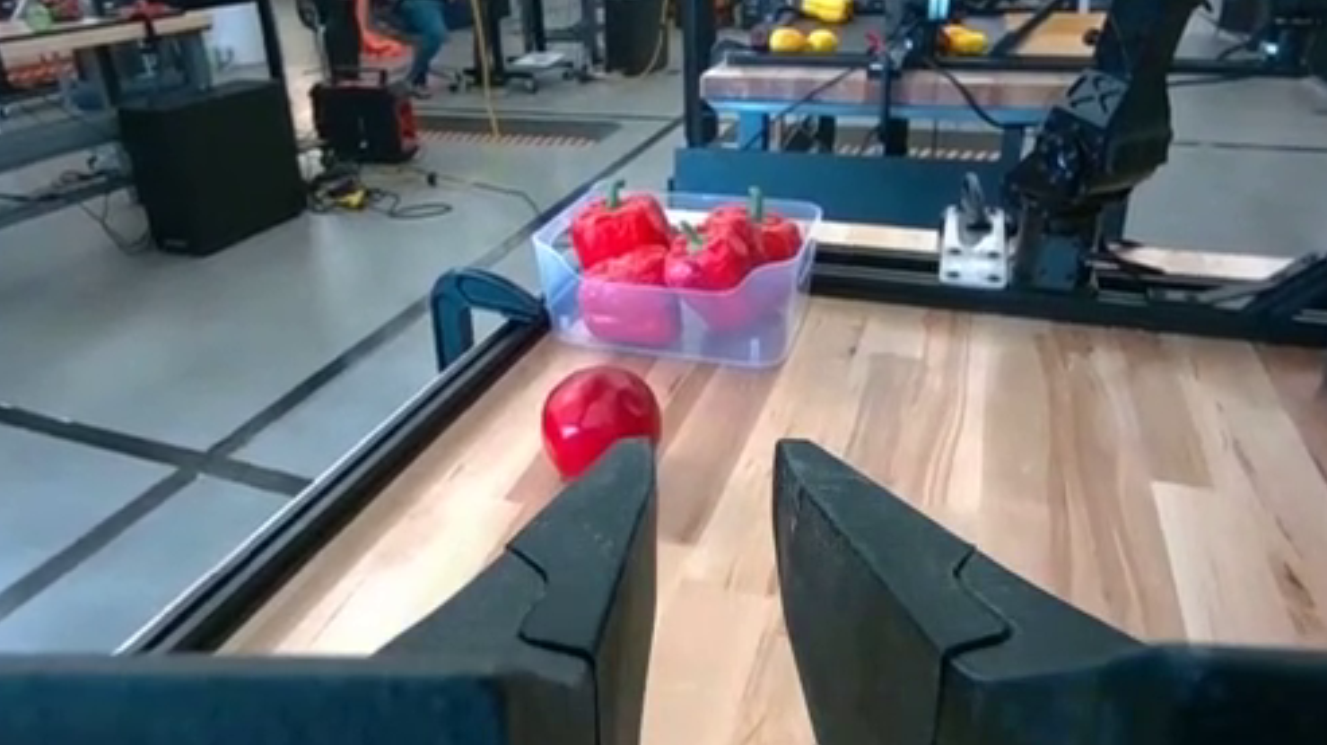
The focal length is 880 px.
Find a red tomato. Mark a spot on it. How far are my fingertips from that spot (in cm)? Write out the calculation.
Where the fingertips would meet: pixel (724, 485), depth ≈ 11.0 cm
Red tomato: pixel (598, 407), depth ≈ 47.4 cm
Ahead = object depth - fingertip depth = 47.4 - 11.0 = 36.4 cm
Right of the fingertips ≈ -3.4 cm
Down from the fingertips ≈ 2.1 cm
Distance = sqrt(ahead^2 + right^2 + down^2) = sqrt(36.4^2 + (-3.4)^2 + 2.1^2) = 36.6 cm
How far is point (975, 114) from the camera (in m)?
1.53
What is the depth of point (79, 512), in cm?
190.5
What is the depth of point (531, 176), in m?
4.09
